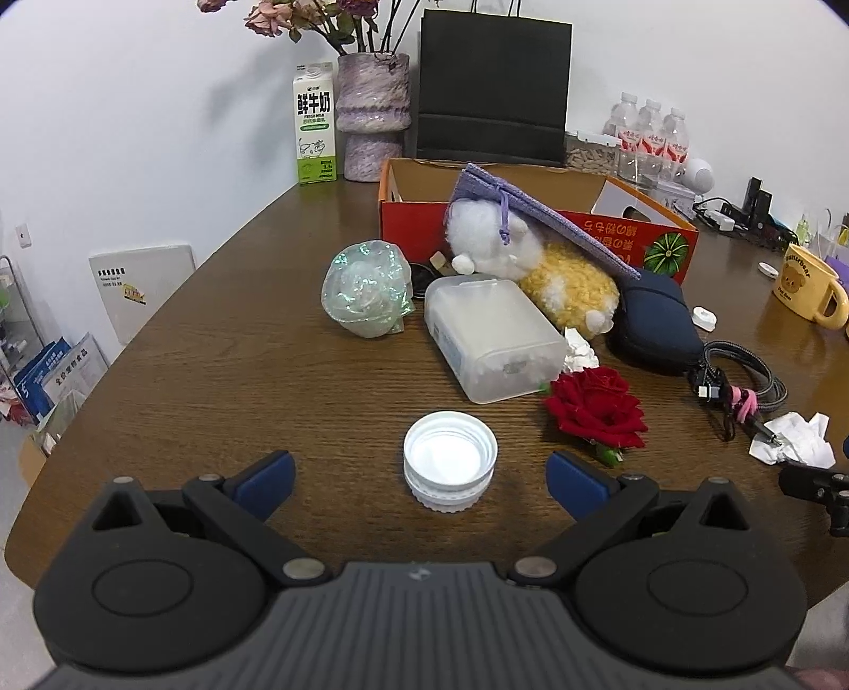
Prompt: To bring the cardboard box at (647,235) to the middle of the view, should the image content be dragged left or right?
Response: left

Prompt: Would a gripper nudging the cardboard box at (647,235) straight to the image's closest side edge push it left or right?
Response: right

